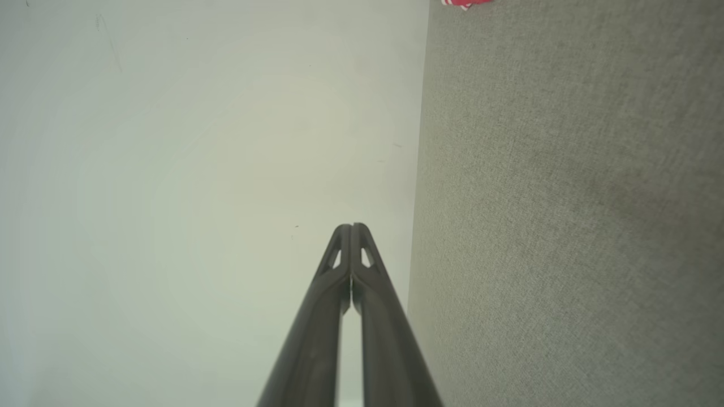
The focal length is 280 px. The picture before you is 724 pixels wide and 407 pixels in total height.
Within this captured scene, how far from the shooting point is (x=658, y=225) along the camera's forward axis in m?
0.105

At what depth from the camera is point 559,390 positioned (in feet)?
0.527

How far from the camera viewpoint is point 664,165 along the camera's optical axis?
0.331ft

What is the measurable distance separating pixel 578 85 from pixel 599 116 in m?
0.021

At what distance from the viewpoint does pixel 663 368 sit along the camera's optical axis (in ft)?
0.346

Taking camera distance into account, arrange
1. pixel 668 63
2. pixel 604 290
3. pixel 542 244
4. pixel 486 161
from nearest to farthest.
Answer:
1. pixel 668 63
2. pixel 604 290
3. pixel 542 244
4. pixel 486 161

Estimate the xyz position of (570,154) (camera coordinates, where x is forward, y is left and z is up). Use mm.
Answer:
(142, -108, 37)

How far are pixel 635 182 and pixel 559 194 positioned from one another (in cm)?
4.0

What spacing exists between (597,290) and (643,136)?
0.073m

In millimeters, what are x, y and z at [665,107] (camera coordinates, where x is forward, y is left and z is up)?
(99, -114, 44)

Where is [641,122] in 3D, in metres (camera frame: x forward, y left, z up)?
(0.108, -0.113, 0.041)

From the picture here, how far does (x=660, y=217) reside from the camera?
0.104 m

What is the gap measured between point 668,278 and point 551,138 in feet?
0.290

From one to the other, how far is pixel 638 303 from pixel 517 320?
0.290 feet

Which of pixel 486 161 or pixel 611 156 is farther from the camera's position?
pixel 486 161

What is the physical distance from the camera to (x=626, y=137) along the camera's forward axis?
0.114m

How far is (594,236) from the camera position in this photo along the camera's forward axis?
0.133m

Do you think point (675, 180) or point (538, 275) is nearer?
point (675, 180)

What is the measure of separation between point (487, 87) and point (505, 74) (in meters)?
0.025

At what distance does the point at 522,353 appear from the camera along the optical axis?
19.2 centimetres

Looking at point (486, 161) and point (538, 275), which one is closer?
point (538, 275)

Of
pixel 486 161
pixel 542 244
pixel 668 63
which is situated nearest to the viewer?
pixel 668 63

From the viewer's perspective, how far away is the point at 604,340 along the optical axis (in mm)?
131
